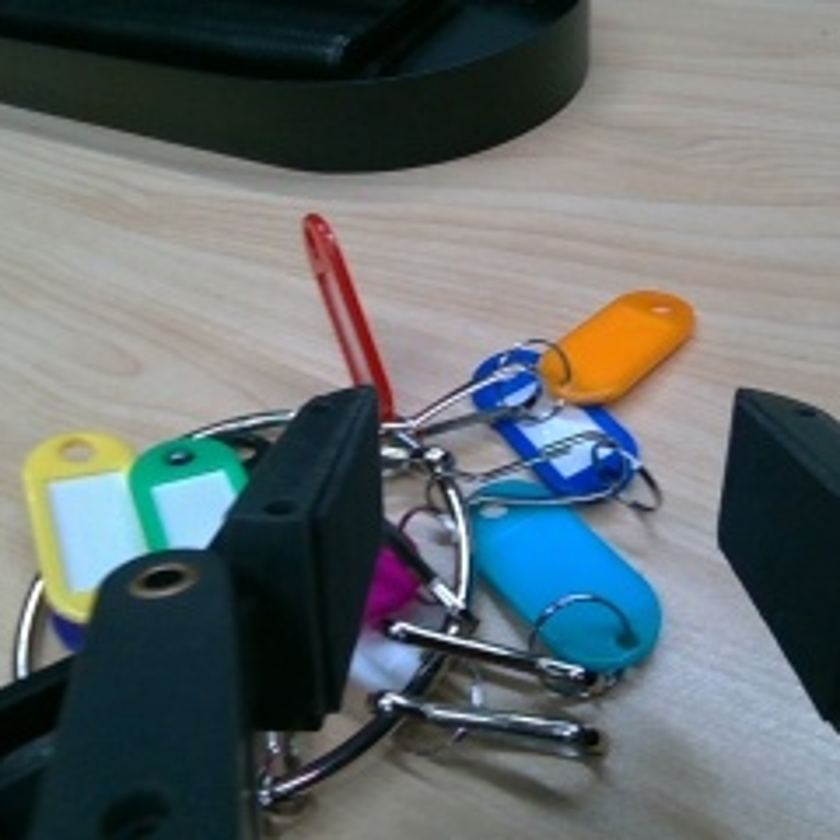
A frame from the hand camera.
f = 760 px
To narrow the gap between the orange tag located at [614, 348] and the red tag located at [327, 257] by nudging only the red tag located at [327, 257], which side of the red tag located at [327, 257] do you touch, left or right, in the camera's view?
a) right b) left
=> b
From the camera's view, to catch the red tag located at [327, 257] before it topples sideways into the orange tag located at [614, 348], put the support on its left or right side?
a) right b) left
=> a
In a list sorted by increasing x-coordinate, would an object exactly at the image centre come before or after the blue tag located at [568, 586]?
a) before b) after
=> a
